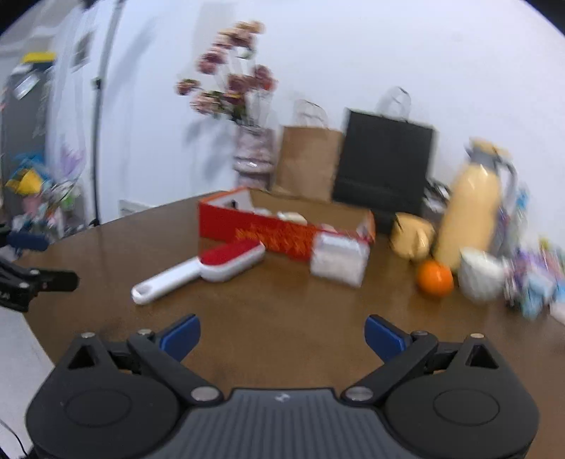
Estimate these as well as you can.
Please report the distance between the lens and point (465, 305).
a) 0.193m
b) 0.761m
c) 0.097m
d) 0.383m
d
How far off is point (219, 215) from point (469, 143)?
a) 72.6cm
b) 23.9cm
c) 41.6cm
a
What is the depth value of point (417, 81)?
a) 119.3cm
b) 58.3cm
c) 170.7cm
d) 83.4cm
b
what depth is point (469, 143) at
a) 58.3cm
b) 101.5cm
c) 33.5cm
a
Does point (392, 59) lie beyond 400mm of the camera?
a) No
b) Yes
b
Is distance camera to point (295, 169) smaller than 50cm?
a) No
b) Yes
a
